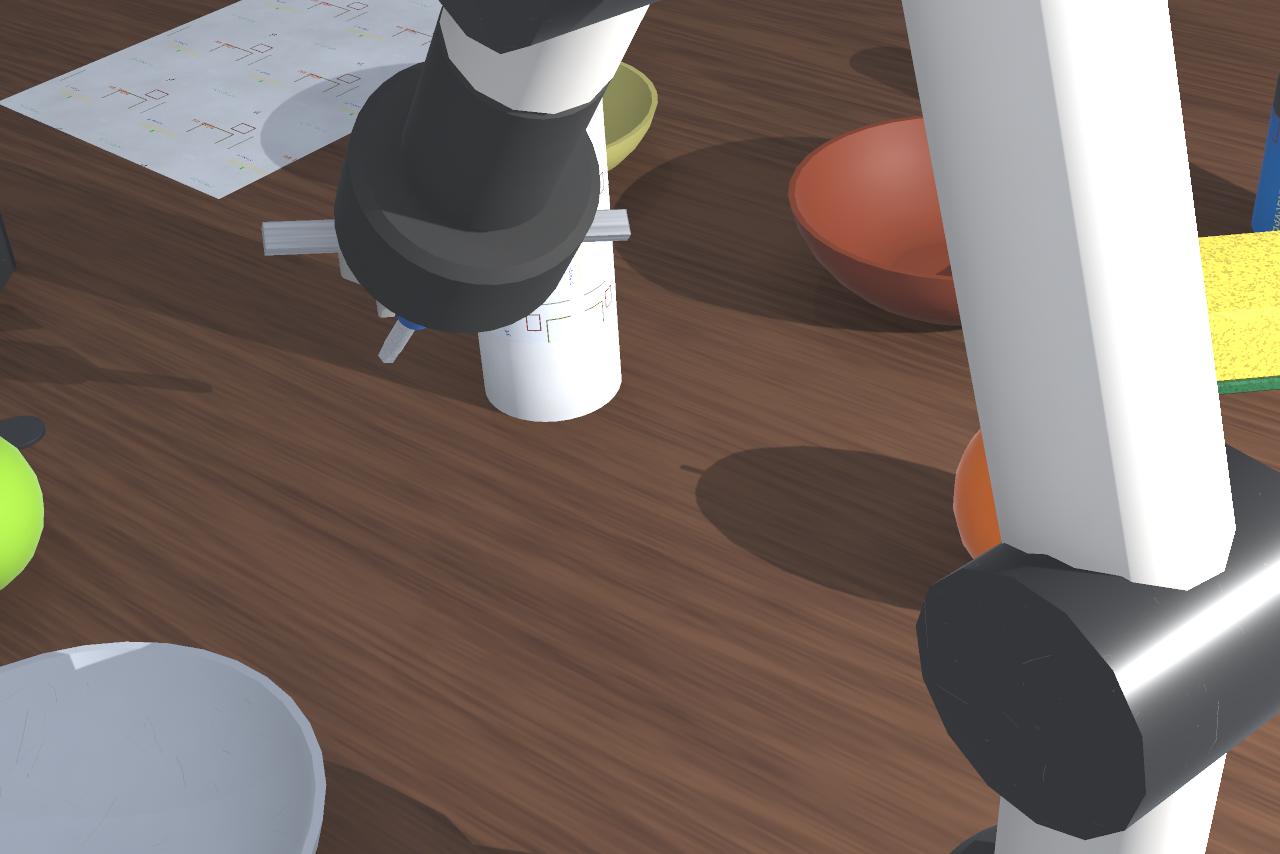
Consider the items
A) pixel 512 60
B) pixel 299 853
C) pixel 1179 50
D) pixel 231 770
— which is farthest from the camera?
pixel 1179 50

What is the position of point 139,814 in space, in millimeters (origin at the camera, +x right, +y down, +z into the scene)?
(-160, 124, 548)

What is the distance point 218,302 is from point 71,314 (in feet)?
0.229

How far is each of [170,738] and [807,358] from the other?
1.084 feet

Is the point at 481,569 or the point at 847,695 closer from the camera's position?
the point at 847,695

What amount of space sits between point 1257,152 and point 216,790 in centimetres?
62.7

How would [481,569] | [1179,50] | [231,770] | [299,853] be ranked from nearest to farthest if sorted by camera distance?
[299,853] < [231,770] < [481,569] < [1179,50]

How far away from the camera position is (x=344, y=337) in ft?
2.584

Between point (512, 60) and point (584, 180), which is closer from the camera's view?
point (512, 60)

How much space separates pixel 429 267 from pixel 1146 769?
0.275 metres

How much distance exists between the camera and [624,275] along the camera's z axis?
82.0cm

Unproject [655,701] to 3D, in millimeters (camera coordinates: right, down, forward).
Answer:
(5, 94, 588)

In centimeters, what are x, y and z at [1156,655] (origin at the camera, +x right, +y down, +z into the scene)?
(10.8, 4.8, 35.7)

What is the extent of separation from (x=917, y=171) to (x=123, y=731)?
0.471 meters

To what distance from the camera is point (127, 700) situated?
1.810 ft

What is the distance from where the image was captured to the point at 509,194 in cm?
51.5

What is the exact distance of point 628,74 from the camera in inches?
36.42

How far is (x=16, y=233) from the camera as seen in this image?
0.885m

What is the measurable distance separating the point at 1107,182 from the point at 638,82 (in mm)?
606

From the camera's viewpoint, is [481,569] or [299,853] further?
[481,569]

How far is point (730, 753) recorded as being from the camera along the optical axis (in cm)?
56.7

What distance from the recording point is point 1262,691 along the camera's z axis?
376 millimetres

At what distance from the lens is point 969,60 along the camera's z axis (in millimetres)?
331
